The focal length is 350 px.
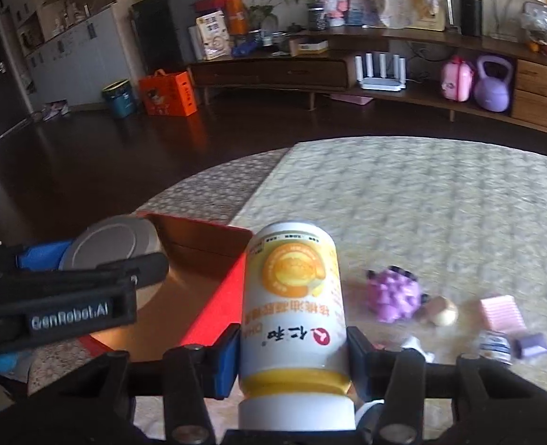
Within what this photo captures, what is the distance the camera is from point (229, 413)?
0.914 feet

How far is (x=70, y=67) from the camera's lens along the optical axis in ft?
10.099

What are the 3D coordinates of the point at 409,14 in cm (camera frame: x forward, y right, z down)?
(149.6, 67.2, -108.6)

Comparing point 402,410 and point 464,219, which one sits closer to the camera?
point 402,410

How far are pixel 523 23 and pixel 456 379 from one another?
1815 mm

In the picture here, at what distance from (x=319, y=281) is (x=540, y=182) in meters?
0.525

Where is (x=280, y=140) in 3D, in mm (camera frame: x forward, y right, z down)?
(1783, 33, -423)

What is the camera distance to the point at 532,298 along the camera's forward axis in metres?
0.300

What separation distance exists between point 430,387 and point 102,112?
3634 mm

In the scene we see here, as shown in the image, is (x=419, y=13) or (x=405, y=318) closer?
(x=405, y=318)

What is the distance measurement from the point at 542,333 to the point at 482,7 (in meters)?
1.757

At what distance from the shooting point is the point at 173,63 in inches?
90.18

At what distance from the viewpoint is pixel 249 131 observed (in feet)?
6.319

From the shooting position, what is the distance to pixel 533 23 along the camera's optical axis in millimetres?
1071

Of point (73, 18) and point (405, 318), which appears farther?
point (73, 18)

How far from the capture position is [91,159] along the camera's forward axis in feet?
7.186

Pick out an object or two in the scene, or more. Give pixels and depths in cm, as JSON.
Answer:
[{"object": "yellow bottle", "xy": [291, 297], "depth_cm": 12.1}]

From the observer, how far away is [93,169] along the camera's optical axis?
204.9 centimetres
